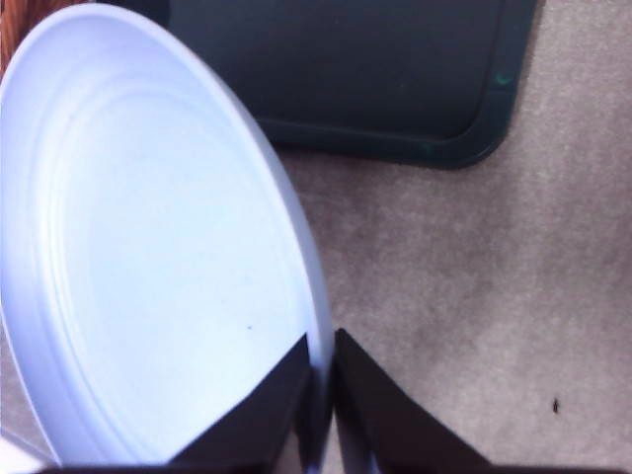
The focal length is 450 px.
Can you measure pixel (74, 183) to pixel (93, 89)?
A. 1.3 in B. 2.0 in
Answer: B.
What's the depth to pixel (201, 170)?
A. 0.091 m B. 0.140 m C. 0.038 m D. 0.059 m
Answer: B.
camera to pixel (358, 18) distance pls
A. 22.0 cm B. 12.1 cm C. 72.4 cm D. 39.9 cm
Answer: A.
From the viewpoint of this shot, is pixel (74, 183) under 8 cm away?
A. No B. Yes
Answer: A.
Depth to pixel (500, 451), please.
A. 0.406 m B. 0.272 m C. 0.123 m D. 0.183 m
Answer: D.
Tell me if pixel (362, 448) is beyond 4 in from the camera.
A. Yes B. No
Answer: B.
